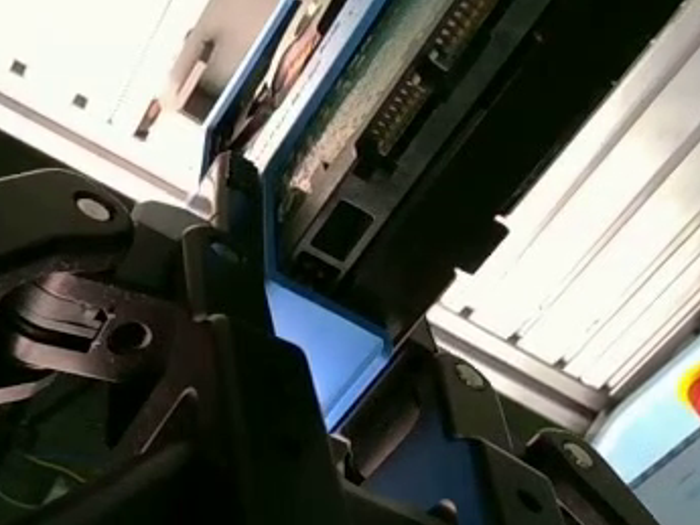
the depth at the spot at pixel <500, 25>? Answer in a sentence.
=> The camera sees the spot at pixel <500, 25> at a depth of 12.5 centimetres.
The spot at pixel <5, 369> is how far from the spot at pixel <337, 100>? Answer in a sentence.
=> The spot at pixel <337, 100> and the spot at pixel <5, 369> sit about 7.9 centimetres from each other.
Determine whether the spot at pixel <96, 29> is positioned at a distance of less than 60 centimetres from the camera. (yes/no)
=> Yes.
